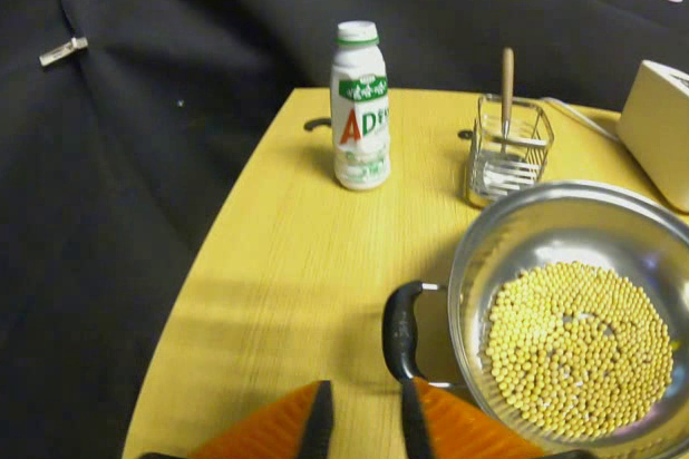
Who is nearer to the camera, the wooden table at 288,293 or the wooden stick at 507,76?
The wooden table
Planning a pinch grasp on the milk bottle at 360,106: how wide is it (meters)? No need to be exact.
0.05m
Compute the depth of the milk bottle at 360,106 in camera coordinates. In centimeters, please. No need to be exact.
31cm
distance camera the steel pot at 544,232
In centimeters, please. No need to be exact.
31cm
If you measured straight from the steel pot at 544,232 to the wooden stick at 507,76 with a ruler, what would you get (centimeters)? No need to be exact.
20cm
